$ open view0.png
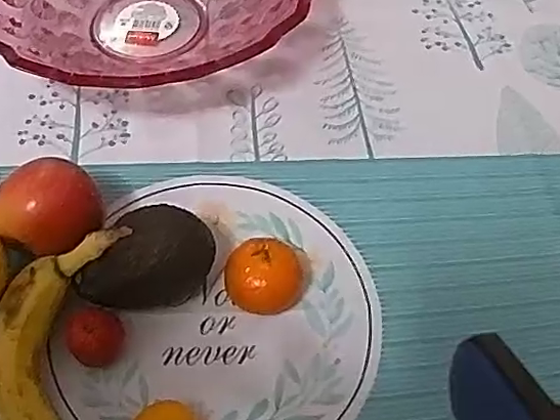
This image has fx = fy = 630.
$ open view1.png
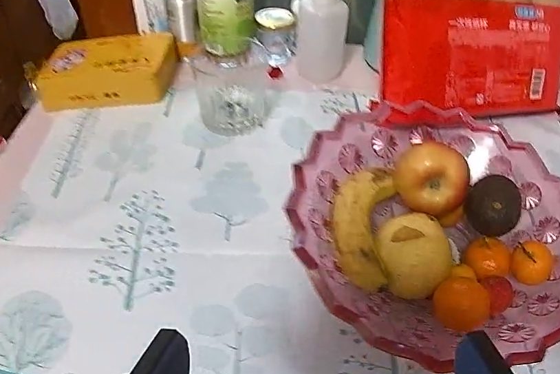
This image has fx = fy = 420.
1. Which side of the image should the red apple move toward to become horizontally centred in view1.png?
left
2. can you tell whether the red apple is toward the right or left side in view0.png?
left
